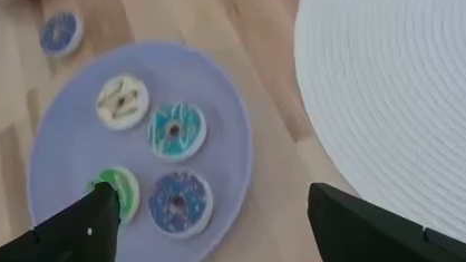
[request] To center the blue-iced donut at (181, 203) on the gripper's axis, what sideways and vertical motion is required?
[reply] 1.1 centimetres left, 8.4 centimetres down
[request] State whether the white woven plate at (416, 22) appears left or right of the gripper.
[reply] Right
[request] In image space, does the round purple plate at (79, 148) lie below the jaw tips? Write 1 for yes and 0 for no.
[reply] 0
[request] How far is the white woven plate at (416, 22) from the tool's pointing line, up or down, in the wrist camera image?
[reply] 3.9 centimetres up
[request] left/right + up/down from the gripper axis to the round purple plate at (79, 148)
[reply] 10.2 centimetres left, 7.1 centimetres down
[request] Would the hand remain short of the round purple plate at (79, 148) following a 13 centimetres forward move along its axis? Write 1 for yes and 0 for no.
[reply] 1
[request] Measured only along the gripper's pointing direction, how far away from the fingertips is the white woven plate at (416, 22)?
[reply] About 17.3 centimetres
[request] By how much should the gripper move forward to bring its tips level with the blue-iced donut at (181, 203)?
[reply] About 13.2 centimetres
